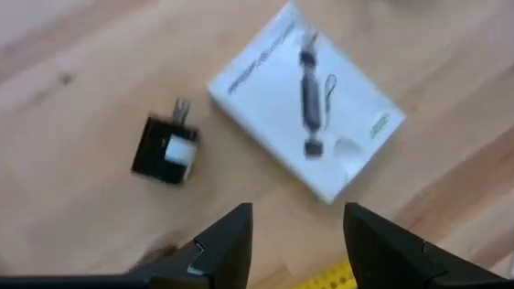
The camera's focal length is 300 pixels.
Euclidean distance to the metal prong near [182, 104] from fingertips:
144 mm
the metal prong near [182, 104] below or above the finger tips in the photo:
above
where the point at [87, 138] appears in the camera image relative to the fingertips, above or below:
above
